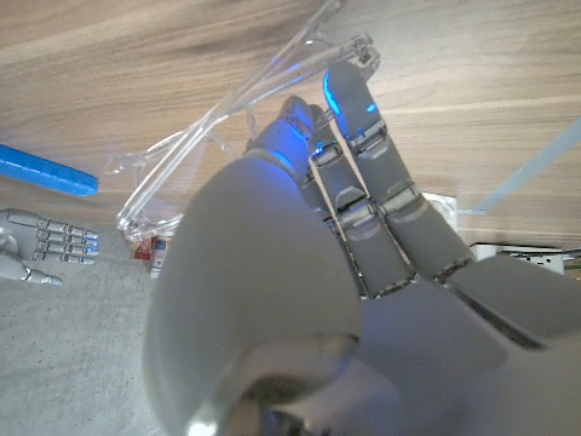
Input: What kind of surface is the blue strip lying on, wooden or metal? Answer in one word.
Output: Wooden
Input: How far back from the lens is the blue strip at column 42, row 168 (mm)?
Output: 396 mm.
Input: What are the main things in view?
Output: Two grey robot hands, clear plastic glasses, a blue strip, a wooden table
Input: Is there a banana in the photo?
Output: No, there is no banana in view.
